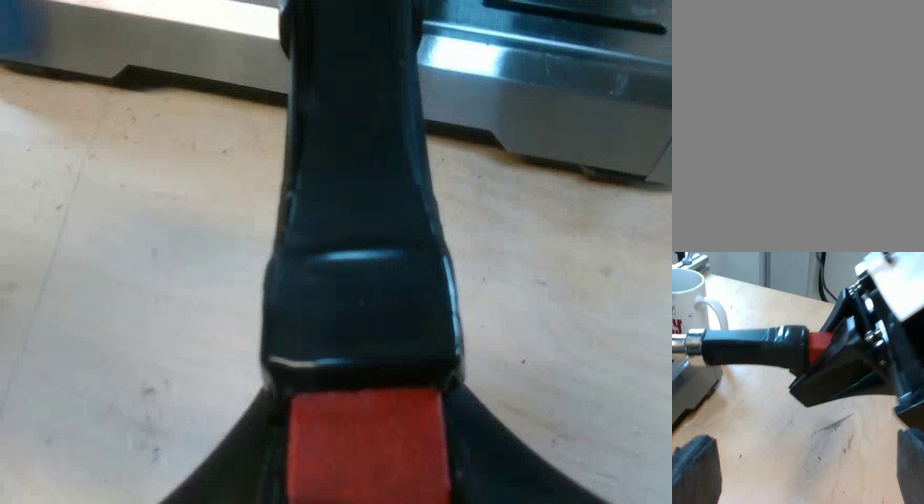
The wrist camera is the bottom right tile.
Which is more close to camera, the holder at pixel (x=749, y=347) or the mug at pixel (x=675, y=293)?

That would be the holder.

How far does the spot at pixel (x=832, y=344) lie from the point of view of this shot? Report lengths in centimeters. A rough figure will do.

Looks like 20 cm.

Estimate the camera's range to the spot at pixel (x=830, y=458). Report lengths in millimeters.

Looks like 348 mm.

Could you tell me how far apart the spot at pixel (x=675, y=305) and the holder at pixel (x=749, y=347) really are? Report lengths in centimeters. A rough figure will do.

It's about 25 cm.

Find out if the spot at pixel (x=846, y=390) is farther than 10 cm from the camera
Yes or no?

yes

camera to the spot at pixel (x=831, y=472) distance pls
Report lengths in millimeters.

About 334 mm.

